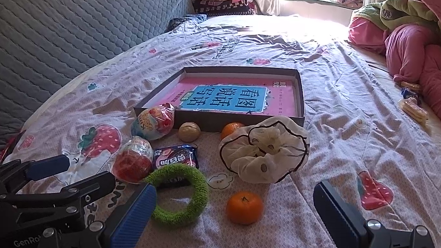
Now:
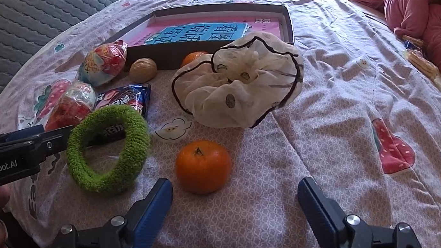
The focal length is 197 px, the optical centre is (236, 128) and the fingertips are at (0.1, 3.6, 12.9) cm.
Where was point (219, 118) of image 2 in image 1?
[255, 178]
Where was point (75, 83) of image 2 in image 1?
[133, 136]
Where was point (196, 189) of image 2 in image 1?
[242, 222]
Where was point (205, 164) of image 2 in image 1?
[248, 206]
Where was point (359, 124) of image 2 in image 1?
[347, 177]
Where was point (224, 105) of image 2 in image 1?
[259, 170]
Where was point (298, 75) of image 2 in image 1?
[306, 150]
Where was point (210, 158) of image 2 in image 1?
[252, 203]
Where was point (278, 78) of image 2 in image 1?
[293, 152]
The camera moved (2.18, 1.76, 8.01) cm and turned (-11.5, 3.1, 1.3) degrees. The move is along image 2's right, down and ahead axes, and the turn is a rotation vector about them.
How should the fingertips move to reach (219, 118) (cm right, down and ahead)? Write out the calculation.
Same point in image 1: (255, 178)
Lens distortion: small
Corrected for the turn = (255, 178) rotated by (11.5, -3.1, -1.3) degrees = (245, 137)
Parallax in x = 245 − 219 = 26 px
Pixels from centre = 245 − 236 = 9 px
Depth = (focal length × move right − pixels from centre × move ahead) / parallax = (197 × 2.18 − 9 × 8.01) / 26 = (429.46 − 72.09) / 26 = 357.37 / 26 = 13.7 cm
Right of the camera = (x − centre x) × depth / focal length = (219 − 236) × 13.7 / 197 = -1.2 cm
Down from the camera = (y − centre y) × depth / focal length = (118 − 128) × 13.7 / 197 = -0.7 cm
Offset = (right, down, depth) − fingertips = (-1.2, -0.7, 13.7) − (0.1, 3.6, 12.9) = (-1.3, -4.3, 0.8) cm
Would the fingertips close on that exact spot? no
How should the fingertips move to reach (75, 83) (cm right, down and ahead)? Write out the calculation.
Same point in image 1: (133, 136)
Lens distortion: too large to triangulate
Estimated depth ≈ 15.5 cm
Right of the camera ≈ -17.4 cm
Down from the camera ≈ -4.9 cm
Offset = (right, down, depth) − fingertips = (-17.4, -4.9, 15.5) − (0.1, 3.6, 12.9) = (-17.5, -8.5, 2.6) cm
Would the fingertips close on that exact spot? no
